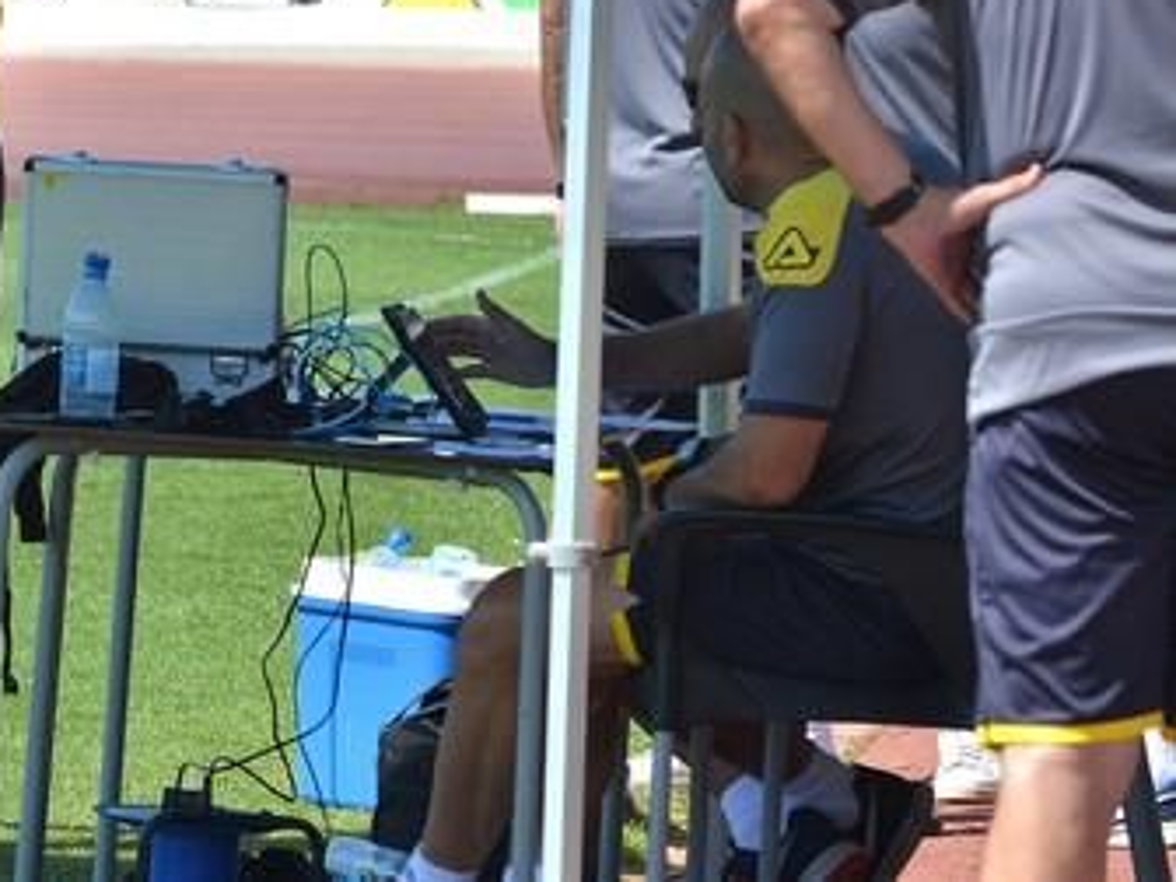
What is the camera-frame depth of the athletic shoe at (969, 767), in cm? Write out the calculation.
Edges: (964, 730), (964, 804)
Real span across the view ≈ 13.4 cm
Apparent span = 804 - 730 = 74 px
Focal length ≈ 7880 px
Distance from the camera = focal length × real span / apparent span = 7880 × 13.4 / 74 = 1426.9 cm
